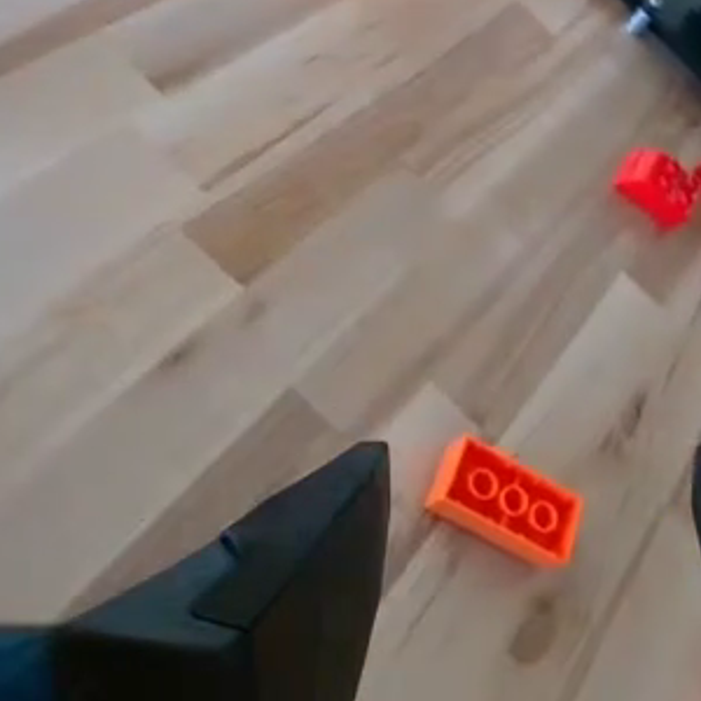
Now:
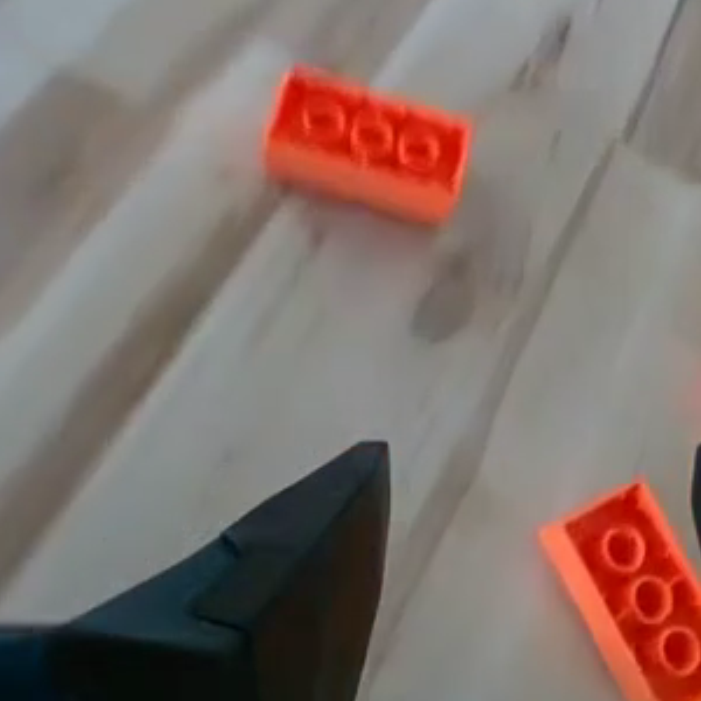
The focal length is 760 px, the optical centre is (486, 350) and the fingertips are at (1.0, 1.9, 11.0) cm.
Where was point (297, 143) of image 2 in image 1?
[463, 501]
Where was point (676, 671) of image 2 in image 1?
out of view
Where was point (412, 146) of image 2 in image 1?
[539, 513]
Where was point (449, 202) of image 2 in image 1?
[557, 562]
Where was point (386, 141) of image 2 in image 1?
[522, 507]
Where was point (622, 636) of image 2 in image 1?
out of view
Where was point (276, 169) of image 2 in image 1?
[438, 508]
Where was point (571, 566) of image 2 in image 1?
out of view
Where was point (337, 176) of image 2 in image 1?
[480, 525]
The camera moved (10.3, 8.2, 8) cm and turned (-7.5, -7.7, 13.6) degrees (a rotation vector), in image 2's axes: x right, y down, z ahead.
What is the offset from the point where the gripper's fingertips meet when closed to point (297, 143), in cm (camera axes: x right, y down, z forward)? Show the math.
Match in image 1: (463, 501)
Lens distortion: small
Without the rotation = (463, 501) rotated by (7.5, 7.7, -13.6) degrees = (588, 390)
Parallax in x = 588 - 297 = 291 px
Pixels from centre = 588 - 486 = 102 px
Depth = (focal length * move right - pixels from centre * move ahead) / parallax = (760 * 10.3 - 102 * 8) / 291 = (7828 - 816) / 291 = 7012 / 291 = 24.1 cm
Right of the camera = (x - centre x) * depth / focal length = (297 - 486) * 24.1 / 760 = -6.0 cm
Down from the camera = (y - centre y) * depth / focal length = (143 - 350) * 24.1 / 760 = -6.6 cm
From the fingertips = (right, down, depth) - fingertips = (-6.0, -6.6, 24.1) - (1.0, 1.9, 11.0) = (-7.0, -8.5, 13.1) cm
Between the fingers? no
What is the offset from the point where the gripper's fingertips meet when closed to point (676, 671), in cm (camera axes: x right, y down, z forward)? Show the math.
Match in image 1: out of view, so can't triangulate
Depth by eye: about 21.0 cm
Right of the camera = (x - centre x) * depth / focal length = (676 - 486) * 21.0 / 760 = 5.2 cm
Down from the camera = (y - centre y) * depth / focal length = (671 - 350) * 21.0 / 760 = 8.9 cm
From the fingertips = (right, down, depth) - fingertips = (5.2, 8.9, 21.0) - (1.0, 1.9, 11.0) = (4.2, 7.0, 10.0) cm
Between the fingers? no
